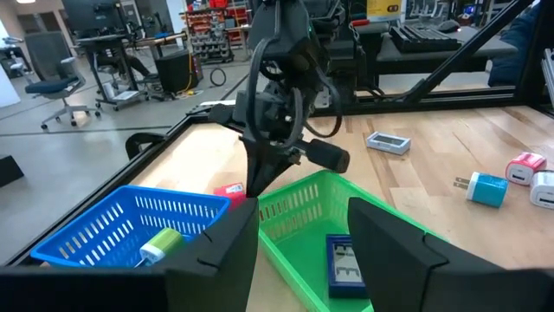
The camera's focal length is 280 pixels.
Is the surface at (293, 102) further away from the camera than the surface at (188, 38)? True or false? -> false
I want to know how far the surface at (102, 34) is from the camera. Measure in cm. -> 358.0
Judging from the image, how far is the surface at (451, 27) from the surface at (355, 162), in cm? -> 91.6
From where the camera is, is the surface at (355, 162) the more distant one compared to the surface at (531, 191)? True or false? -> true
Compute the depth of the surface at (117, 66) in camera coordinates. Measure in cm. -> 388.8
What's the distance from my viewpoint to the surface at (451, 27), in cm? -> 101.9
